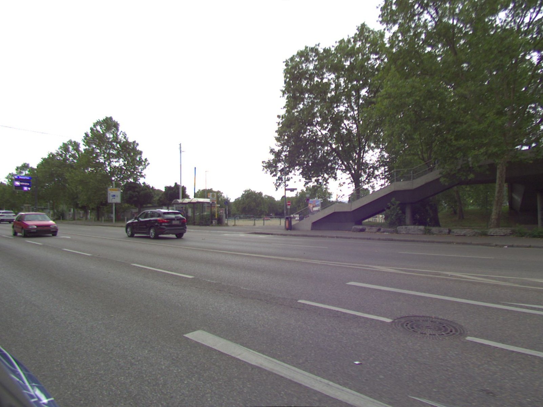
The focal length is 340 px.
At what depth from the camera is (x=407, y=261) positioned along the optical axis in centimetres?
931

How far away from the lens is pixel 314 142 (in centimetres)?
3240

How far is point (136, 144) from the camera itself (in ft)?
162

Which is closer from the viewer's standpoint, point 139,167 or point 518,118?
point 518,118

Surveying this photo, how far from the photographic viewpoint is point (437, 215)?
31.9 metres

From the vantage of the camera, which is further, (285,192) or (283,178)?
(283,178)

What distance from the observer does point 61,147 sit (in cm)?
5902

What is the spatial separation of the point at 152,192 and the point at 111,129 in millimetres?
11129

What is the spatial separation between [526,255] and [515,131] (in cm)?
761

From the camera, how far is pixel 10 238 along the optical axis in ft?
61.8

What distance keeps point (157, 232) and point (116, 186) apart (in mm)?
31674

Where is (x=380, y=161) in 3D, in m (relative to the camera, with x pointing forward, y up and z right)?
(33.18, 4.08, 10.89)

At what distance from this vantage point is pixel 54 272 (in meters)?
8.24

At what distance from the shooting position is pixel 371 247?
46.0 ft

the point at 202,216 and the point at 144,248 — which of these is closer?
the point at 144,248

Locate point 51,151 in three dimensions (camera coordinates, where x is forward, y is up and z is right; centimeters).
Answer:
(6047, 874, -3787)

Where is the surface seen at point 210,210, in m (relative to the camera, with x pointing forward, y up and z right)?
(34.89, -0.65, -6.19)

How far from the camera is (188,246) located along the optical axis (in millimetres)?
14276

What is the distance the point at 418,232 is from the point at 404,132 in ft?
24.6

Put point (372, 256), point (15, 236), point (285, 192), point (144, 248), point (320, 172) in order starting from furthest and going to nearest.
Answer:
point (320, 172) → point (285, 192) → point (15, 236) → point (144, 248) → point (372, 256)

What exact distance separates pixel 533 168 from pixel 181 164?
32468 millimetres

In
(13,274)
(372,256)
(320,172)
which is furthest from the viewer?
(320,172)

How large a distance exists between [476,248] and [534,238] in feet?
17.6
